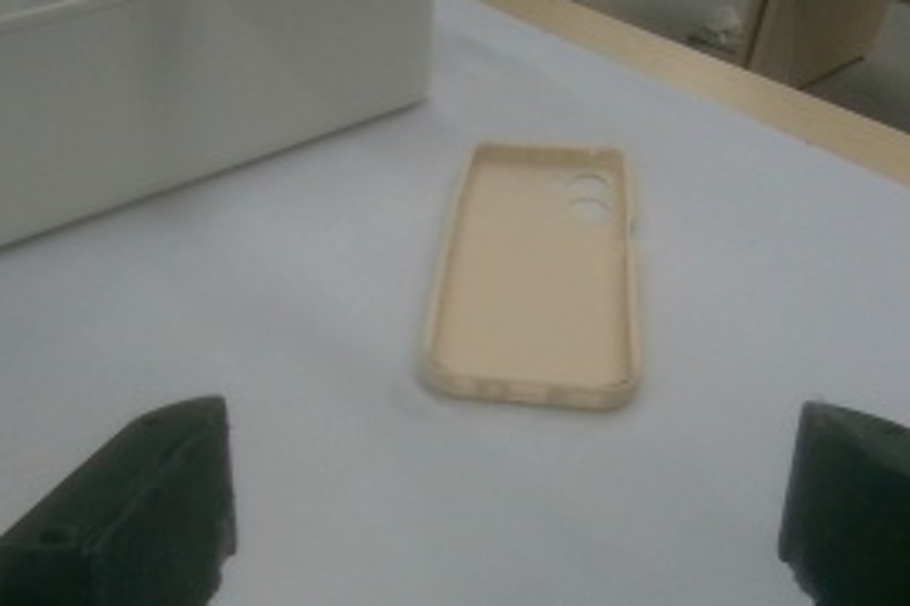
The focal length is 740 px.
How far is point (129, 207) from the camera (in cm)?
35.4
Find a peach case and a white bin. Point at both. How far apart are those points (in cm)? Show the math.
Peach case: at (540, 274), depth ≈ 31.5 cm
White bin: at (89, 85), depth ≈ 30.6 cm
Difference across the image ≈ 20.6 cm
Depth difference = 31.5 - 30.6 = 0.9 cm
Total distance = √(difference across the image² + depth difference²) = √(20.6² + 0.9²) = 20.6 cm
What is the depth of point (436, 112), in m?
0.41
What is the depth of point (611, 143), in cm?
39.2
